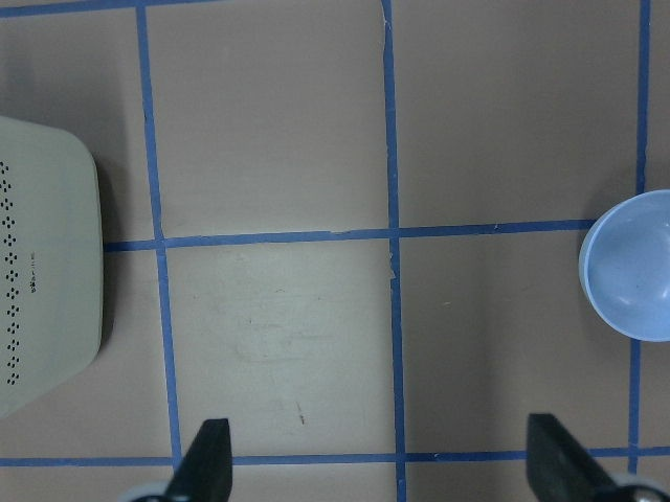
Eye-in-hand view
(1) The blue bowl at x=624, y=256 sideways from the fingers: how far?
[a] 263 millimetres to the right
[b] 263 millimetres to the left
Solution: [a] 263 millimetres to the right
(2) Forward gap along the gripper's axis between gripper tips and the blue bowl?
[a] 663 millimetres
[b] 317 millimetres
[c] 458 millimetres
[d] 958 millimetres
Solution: [b] 317 millimetres
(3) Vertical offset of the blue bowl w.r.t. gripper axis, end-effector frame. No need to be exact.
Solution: 18 millimetres up
